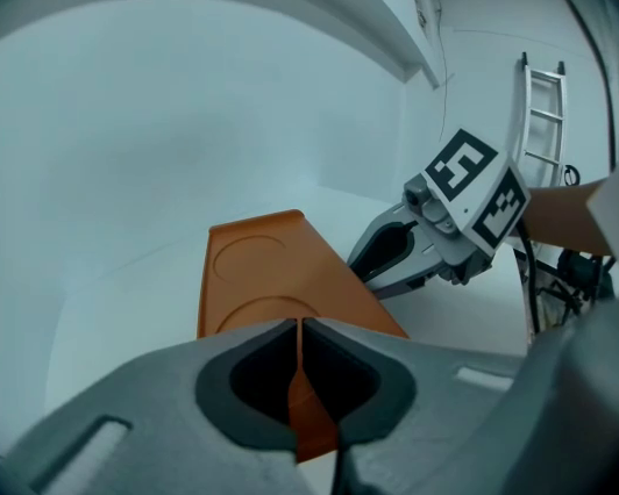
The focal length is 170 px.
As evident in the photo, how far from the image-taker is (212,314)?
127 millimetres

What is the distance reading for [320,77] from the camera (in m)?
0.417

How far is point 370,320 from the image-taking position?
12.9 cm

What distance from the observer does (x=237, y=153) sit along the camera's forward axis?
367mm

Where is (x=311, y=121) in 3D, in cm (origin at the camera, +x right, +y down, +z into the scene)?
(1.0, -39.3, 47.2)

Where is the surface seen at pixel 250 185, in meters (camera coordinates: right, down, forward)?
(-0.154, -0.164, 0.430)

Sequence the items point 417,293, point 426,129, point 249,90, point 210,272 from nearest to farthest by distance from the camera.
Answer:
point 210,272 < point 417,293 < point 249,90 < point 426,129

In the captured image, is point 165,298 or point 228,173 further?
point 228,173

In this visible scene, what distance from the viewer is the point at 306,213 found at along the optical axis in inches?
17.13

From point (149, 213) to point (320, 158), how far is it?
0.531 meters

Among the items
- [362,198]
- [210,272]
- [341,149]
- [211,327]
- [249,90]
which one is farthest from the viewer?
[341,149]

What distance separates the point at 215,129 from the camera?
30.4cm

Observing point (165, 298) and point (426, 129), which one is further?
point (426, 129)

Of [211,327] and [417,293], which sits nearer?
[211,327]

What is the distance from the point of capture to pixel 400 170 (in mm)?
1156

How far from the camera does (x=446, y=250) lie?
13.0cm

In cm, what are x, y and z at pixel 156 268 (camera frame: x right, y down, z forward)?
(-28.9, 4.5, 26.6)

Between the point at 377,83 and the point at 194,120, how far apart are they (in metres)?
0.853

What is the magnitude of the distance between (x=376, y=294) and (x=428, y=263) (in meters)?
0.060

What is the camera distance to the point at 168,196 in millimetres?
294

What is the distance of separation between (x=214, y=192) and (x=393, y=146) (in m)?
1.110

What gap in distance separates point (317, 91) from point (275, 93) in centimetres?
16.6

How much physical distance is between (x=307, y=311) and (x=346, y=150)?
2.285 ft
